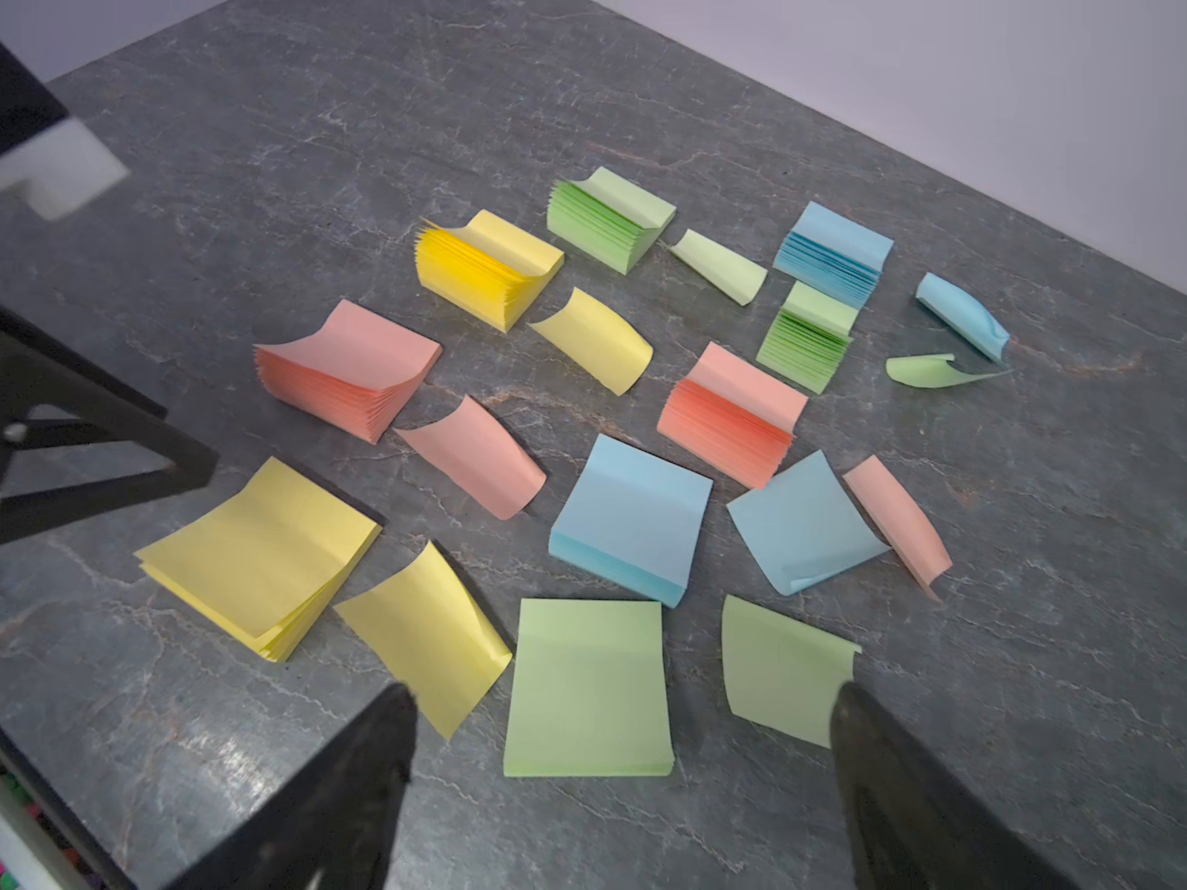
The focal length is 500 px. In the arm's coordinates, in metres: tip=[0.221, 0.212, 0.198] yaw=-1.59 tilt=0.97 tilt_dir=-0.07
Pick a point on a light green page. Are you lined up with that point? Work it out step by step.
Light green page: pixel (587, 724)
Spot straight below the gripper: (595, 724)
Error right in the picture ≈ -0.003 m
Error up in the picture ≈ 0.000 m
Picture right, in the arm's axes = (cos(yaw), sin(yaw)) = (cos(-1.59), sin(-1.59)) = (-0.019, -1.000)
Picture up, in the arm's axes = (-sin(yaw), cos(yaw)) = (1.000, -0.019)
Move = error right × picture right + error up × picture up = -0.003 × (-0.019, -1.000) + 0.000 × (1.000, -0.019) = (0.000, 0.003) m
New position = tip + move = (0.221, 0.212) + (0.000, 0.003) = (0.221, 0.215) m
Length of the move = √(0.000² + 0.003²) = 0.003 m
Lined up (within 0.02 m)? 0.003 < 0.02, so yes
